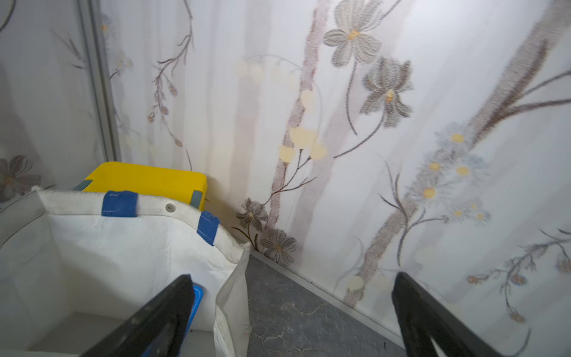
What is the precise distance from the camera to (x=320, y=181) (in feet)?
1.424

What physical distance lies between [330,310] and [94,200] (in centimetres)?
49.2

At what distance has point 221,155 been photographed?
52.1 centimetres

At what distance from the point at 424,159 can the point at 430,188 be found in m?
0.051

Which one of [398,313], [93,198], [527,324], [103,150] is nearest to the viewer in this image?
[398,313]

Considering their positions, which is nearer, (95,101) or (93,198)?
(93,198)

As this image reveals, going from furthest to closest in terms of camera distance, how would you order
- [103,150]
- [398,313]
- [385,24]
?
1. [103,150]
2. [385,24]
3. [398,313]

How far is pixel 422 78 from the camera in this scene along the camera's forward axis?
0.318 meters

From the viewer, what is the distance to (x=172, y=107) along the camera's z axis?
53.0cm

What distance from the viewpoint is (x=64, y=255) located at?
28.3 cm

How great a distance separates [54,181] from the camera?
0.525 metres

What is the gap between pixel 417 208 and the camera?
373 mm

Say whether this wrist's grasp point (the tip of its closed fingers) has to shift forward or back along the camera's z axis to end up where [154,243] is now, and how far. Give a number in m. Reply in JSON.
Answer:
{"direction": "forward", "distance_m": 0.223}

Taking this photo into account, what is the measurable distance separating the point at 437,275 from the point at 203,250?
17.21 inches

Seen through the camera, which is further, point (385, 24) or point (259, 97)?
point (259, 97)

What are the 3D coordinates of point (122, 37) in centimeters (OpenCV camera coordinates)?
(-42.1, -31.8, 50.5)

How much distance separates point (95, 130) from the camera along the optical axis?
1.835ft

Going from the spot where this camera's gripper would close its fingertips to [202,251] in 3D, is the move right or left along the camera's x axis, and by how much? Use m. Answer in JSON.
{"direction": "left", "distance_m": 0.145}

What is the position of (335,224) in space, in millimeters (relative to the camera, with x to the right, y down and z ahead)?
(103, 106, 448)

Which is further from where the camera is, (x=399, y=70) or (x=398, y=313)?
(x=399, y=70)

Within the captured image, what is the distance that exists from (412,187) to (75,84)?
0.786 meters

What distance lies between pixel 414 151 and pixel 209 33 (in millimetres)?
458

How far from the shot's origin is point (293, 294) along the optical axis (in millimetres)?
479

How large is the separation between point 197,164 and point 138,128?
0.716 ft

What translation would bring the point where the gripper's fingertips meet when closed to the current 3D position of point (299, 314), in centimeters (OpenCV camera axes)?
(2.2, 24.1, 35.1)

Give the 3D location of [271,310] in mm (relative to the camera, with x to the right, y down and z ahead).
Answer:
(-40, 276, 437)

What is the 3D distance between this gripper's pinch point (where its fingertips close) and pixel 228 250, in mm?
229
